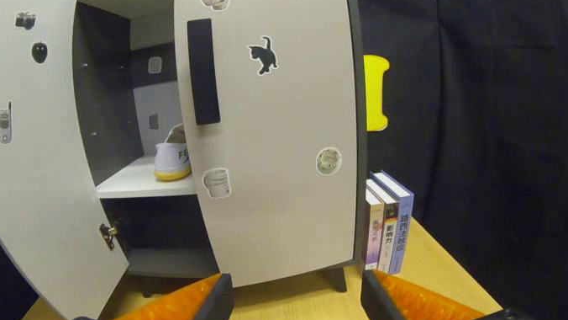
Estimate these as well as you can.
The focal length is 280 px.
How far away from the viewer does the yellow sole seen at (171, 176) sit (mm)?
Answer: 445 mm
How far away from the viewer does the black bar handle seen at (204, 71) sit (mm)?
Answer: 313 mm
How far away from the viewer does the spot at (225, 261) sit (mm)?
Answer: 440 mm
